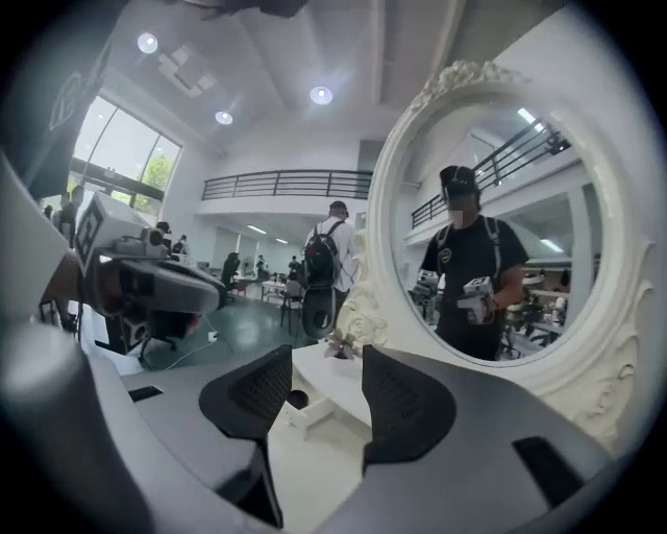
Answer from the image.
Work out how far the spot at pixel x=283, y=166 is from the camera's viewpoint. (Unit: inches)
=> 135.6in
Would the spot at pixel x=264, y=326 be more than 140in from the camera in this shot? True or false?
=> false
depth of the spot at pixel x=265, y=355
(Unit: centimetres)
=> 7.7cm
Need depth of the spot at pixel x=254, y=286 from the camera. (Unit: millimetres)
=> 3779mm
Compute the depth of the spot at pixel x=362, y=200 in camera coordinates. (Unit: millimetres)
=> 3360mm
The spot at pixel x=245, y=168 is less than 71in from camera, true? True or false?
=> false
